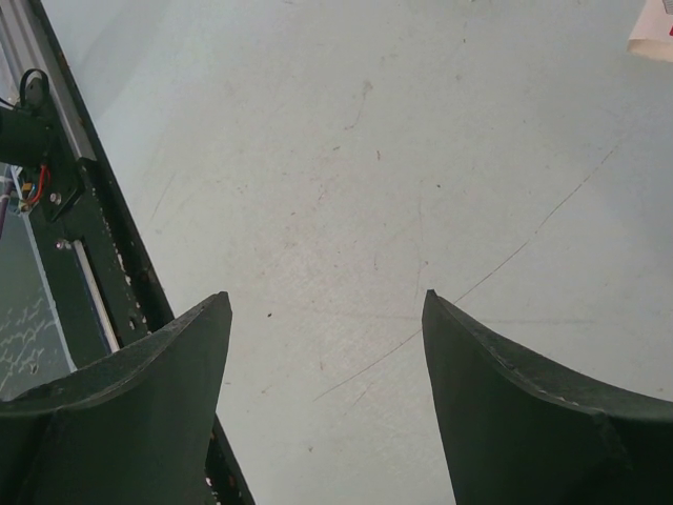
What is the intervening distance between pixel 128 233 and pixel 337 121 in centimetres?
27.6

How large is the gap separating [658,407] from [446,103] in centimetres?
28.1

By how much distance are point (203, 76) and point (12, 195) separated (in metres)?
0.351

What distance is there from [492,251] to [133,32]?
46.2 cm

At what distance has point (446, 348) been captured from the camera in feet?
0.398

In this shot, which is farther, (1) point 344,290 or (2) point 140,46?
(2) point 140,46

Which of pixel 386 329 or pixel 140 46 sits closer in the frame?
pixel 386 329

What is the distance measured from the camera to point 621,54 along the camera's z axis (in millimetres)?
269

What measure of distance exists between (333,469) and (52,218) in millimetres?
435

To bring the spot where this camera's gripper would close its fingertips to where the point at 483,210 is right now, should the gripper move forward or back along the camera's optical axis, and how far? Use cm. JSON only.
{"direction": "forward", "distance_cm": 15.0}

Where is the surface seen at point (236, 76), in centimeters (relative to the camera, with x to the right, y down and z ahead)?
(-9.3, -16.4, 41.9)

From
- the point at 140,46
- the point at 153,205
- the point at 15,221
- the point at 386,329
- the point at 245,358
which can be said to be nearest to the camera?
the point at 386,329

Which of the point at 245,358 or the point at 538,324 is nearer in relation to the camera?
the point at 538,324

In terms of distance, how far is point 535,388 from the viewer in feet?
0.252

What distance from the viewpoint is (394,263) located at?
325 mm

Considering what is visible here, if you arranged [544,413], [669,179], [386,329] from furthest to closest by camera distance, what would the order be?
[386,329], [669,179], [544,413]

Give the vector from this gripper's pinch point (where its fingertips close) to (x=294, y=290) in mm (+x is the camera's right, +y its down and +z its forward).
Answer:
(-30, 14, 214)

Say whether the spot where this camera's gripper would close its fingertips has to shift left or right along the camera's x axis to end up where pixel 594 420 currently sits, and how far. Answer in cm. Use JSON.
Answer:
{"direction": "right", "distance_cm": 3.5}

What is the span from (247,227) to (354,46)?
0.172 metres

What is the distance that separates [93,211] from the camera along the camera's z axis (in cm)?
49.9

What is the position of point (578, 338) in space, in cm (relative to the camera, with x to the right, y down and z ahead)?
(14.1, 5.0, 26.5)

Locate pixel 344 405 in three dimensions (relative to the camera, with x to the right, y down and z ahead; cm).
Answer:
(0.6, 11.2, 33.3)

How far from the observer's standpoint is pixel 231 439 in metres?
0.380

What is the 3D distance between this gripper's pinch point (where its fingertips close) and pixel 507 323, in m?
0.177

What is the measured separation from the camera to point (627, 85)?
0.266 meters

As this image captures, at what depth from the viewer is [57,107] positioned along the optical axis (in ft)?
1.770

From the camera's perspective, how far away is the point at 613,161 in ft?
0.871
